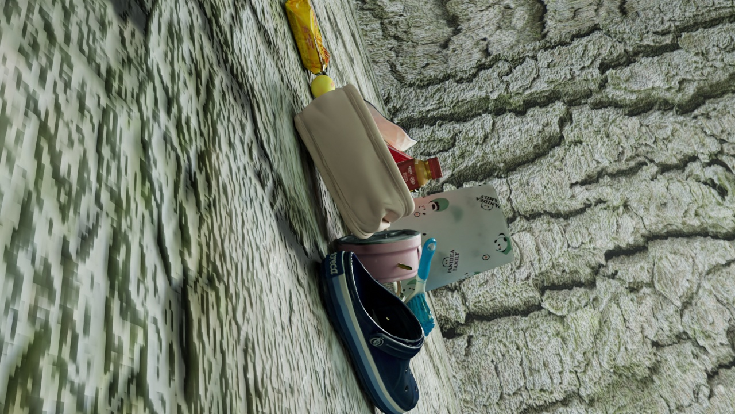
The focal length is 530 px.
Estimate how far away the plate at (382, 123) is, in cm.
116.6
